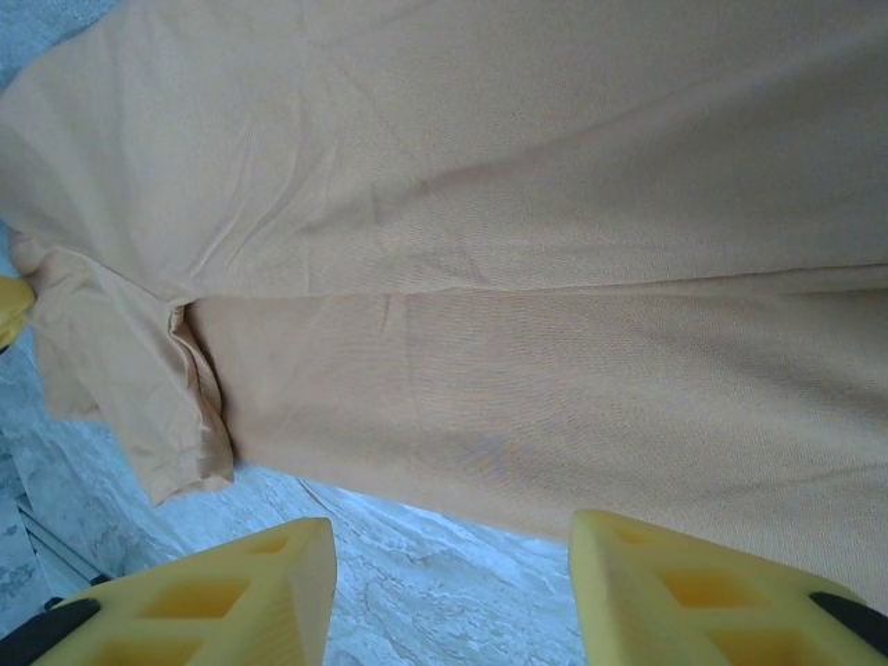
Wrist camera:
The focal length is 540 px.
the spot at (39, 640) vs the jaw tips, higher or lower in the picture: Lower.
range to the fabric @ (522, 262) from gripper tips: 8.2 cm.
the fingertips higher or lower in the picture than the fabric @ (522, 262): Lower.
